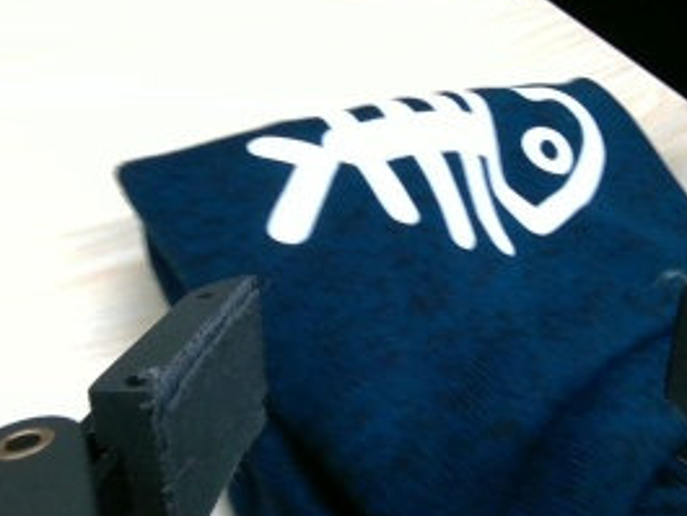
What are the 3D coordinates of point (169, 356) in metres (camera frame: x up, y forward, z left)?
(-0.012, 0.071, 0.021)

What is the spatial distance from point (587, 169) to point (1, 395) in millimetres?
199

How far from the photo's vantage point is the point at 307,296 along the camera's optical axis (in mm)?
129

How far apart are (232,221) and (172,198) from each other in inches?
0.63

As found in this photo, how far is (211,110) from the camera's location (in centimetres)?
24.9

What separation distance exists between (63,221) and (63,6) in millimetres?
133

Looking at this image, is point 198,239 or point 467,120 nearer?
point 198,239

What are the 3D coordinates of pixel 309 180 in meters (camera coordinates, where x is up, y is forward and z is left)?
(0.020, 0.150, 0.008)

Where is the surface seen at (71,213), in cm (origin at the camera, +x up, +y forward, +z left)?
(1.4, 19.7, 8.8)

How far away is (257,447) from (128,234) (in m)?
0.102

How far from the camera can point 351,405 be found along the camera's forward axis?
0.383 feet

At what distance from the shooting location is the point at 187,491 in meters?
0.071

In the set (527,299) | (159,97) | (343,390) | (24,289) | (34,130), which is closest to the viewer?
(343,390)

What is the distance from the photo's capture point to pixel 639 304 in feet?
0.529

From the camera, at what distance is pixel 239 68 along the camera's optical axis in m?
0.273

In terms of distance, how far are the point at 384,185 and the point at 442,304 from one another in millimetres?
37

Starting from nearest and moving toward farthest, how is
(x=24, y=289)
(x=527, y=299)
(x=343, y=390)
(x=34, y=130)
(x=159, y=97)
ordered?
(x=343, y=390)
(x=527, y=299)
(x=24, y=289)
(x=34, y=130)
(x=159, y=97)

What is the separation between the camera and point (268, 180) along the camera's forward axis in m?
0.149

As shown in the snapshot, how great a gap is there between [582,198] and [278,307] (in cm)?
12.5

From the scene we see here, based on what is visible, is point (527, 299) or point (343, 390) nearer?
point (343, 390)

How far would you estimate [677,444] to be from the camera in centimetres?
12.3

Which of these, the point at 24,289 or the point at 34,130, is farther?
the point at 34,130

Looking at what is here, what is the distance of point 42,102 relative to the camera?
229mm
